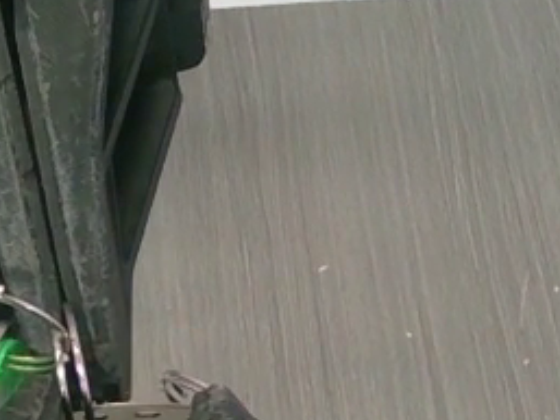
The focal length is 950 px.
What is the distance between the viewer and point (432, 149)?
2.223 ft

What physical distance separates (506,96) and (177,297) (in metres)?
0.278

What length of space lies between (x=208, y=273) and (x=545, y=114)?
266 mm

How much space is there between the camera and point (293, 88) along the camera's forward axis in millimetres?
693

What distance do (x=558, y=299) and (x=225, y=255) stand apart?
21.5 cm

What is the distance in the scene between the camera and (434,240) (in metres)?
0.644

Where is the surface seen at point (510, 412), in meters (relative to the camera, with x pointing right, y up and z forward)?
(0.138, -0.125, 0.591)

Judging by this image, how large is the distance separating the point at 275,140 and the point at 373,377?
0.182 metres

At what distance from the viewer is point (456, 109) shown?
69.5cm

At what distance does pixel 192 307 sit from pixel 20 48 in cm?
47.0

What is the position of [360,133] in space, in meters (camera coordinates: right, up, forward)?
(0.053, 0.052, 0.678)

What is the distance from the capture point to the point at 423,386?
594 mm

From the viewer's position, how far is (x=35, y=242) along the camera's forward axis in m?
0.144

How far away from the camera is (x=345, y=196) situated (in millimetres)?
654

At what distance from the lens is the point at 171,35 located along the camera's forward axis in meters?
0.192

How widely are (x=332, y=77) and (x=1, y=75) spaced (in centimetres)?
56.9

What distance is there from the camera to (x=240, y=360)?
1.943ft

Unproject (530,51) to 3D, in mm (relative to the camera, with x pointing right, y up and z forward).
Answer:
(176, 113, 723)
